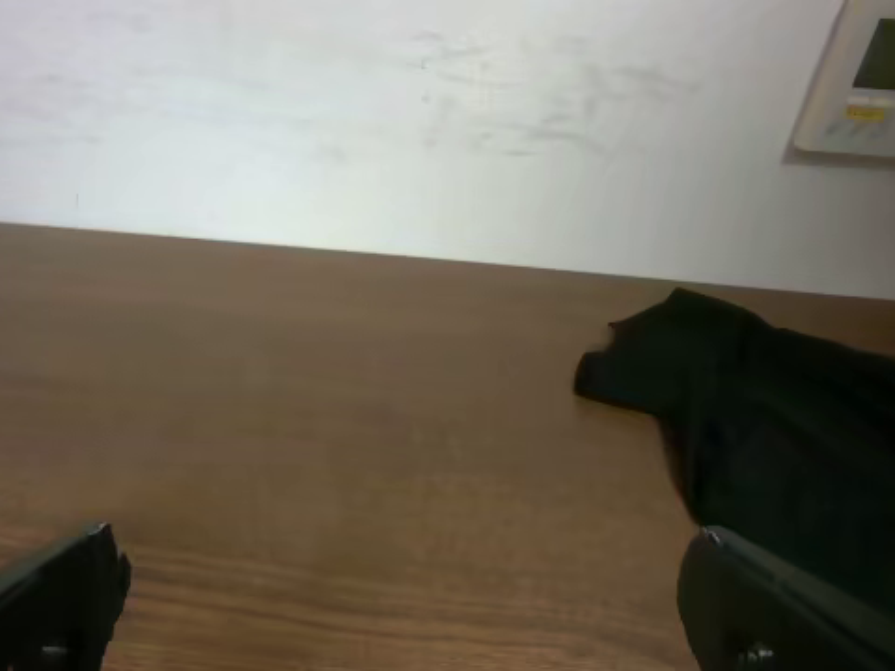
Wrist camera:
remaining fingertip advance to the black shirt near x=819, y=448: 24.4 cm
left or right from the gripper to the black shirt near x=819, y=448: right
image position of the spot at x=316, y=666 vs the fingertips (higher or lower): lower
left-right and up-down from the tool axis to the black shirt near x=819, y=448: 26.2 cm right / 15.2 cm down
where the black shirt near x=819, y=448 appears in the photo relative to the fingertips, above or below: above
